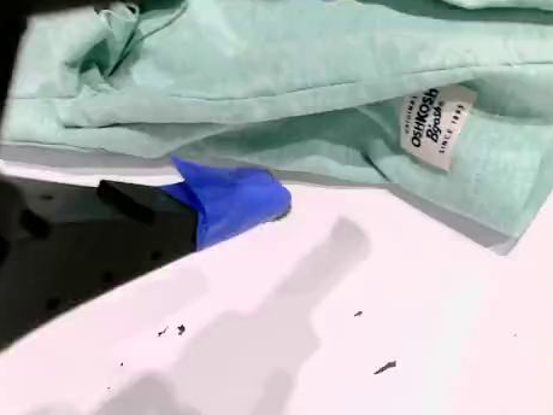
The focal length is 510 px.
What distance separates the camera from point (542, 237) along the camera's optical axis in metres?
0.137

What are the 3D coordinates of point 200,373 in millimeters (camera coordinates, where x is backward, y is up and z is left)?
(-154, -53, 22)

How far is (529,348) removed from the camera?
128 mm

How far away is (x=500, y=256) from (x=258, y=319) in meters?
0.073

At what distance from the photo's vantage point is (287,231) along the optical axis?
0.162 meters

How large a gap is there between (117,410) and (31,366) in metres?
0.034

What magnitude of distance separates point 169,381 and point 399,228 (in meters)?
0.083

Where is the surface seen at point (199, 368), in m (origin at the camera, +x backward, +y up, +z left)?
(-0.155, -0.052, 0.022)

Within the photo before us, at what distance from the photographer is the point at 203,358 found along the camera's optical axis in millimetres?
156

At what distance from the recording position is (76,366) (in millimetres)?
168

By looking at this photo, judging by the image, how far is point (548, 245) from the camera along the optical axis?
13.5 centimetres

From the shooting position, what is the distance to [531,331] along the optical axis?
129 millimetres

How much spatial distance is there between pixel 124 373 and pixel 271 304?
49 mm

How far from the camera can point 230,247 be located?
0.166 metres

